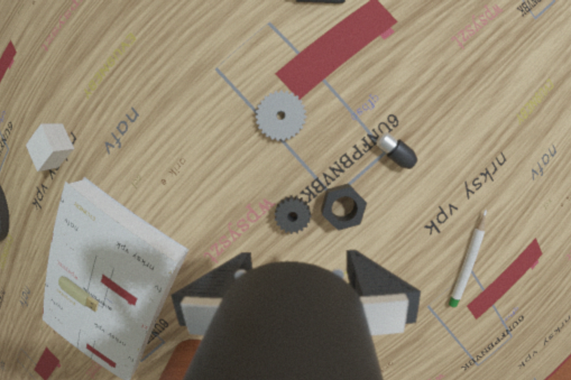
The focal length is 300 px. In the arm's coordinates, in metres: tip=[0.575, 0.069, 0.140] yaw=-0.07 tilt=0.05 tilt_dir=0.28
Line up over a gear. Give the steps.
Gear: at (292, 221)
Going straight down, the gripper lands at: (298, 223)
Error right in the image ≈ -0.005 m
Error up in the image ≈ 0.002 m
Image right, in the arm's axes = (cos(yaw), sin(yaw)) = (cos(-0.07), sin(-0.07)) = (0.998, -0.070)
Image up, in the arm's axes = (-sin(yaw), cos(yaw)) = (0.070, 0.998)
Move = error right × image right + error up × image up = -0.005 × (0.998, -0.070) + 0.002 × (0.070, 0.998) = (-0.005, 0.002) m
Target = tip + move = (0.575, 0.069) + (-0.005, 0.002) = (0.570, 0.071) m
Length of the move = √((-0.005)² + 0.002²) = 0.005 m
Lined up before the move (within 0.02 m)? 0.005 < 0.02, so yes
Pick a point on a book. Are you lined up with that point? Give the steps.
Book: at (111, 276)
Going straight down, the gripper lands at: (298, 223)
Error right in the image ≈ -0.175 m
Error up in the image ≈ -0.041 m
Image right, in the arm's axes = (cos(yaw), sin(yaw)) = (cos(-0.07), sin(-0.07)) = (0.998, -0.070)
Image up, in the arm's axes = (-sin(yaw), cos(yaw)) = (0.070, 0.998)
Move = error right × image right + error up × image up = -0.175 × (0.998, -0.070) + (-0.041) × (0.070, 0.998) = (-0.178, -0.029) m
Target = tip + move = (0.575, 0.069) + (-0.178, -0.029) = (0.397, 0.040) m
Length of the move = √((-0.178)² + (-0.029)²) = 0.180 m
Lined up (within 0.02 m)? 0.180 ≥ 0.02, so no
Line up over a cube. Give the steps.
Cube: at (49, 146)
Going straight down, the gripper lands at: (298, 223)
Error right in the image ≈ -0.224 m
Error up in the image ≈ 0.084 m
Image right, in the arm's axes = (cos(yaw), sin(yaw)) = (cos(-0.07), sin(-0.07)) = (0.998, -0.070)
Image up, in the arm's axes = (-sin(yaw), cos(yaw)) = (0.070, 0.998)
Move = error right × image right + error up × image up = -0.224 × (0.998, -0.070) + 0.084 × (0.070, 0.998) = (-0.218, 0.100) m
Target = tip + move = (0.575, 0.069) + (-0.218, 0.100) = (0.357, 0.169) m
Length of the move = √((-0.218)² + 0.100²) = 0.240 m
Lined up before the move (within 0.02 m)? 0.240 ≥ 0.02, so no
